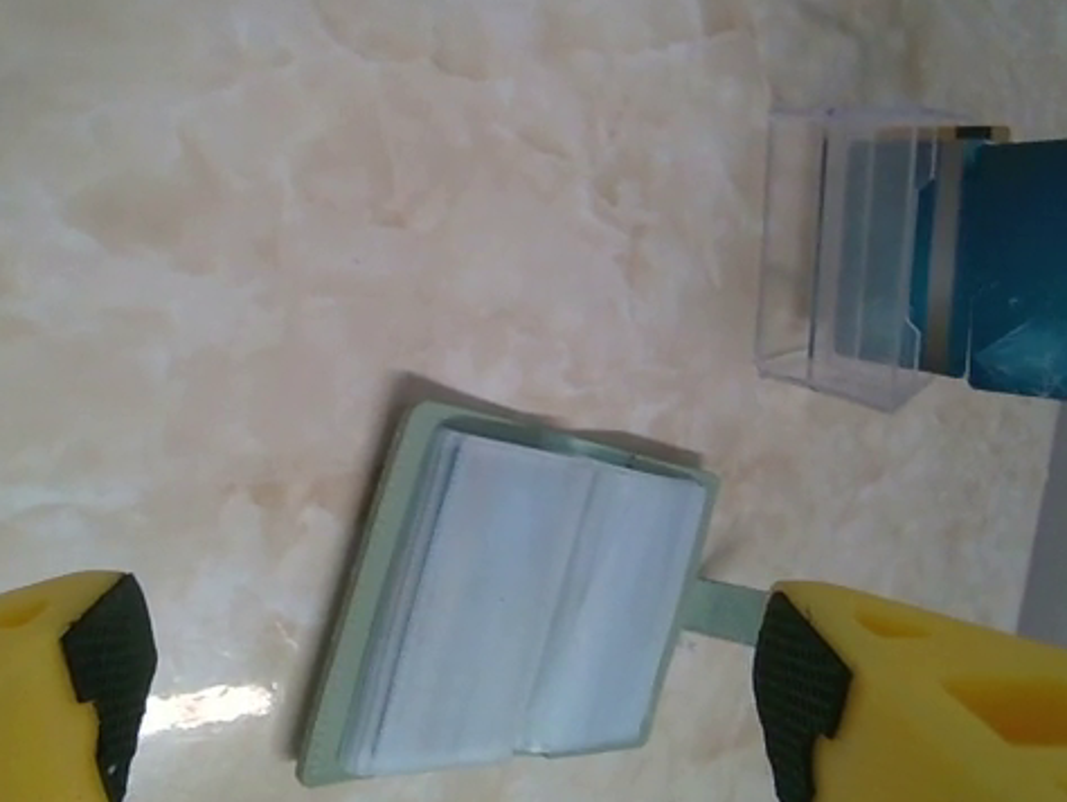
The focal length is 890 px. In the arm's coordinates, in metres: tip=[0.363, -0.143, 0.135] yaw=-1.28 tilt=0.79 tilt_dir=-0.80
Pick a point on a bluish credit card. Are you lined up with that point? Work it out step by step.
Bluish credit card: at (1056, 266)
Going straight down, the gripper lands at: (61, 407)
Offset right in the image ≈ 0.275 m
Offset up in the image ≈ 0.023 m
Image right, in the arm's axes = (cos(yaw), sin(yaw)) = (cos(-1.28), sin(-1.28)) = (0.287, -0.958)
Image up, in the arm's axes = (-sin(yaw), cos(yaw)) = (0.958, 0.287)
Move = offset right * image right + offset up * image up = 0.275 * (0.287, -0.958) + 0.023 * (0.958, 0.287) = (0.101, -0.257) m
New position = tip + move = (0.363, -0.143) + (0.101, -0.257) = (0.464, -0.400) m
Length of the move = sqrt(0.101^2 + (-0.257)^2) = 0.276 m
Lined up (within 0.02 m)? 0.276 >= 0.02, so no
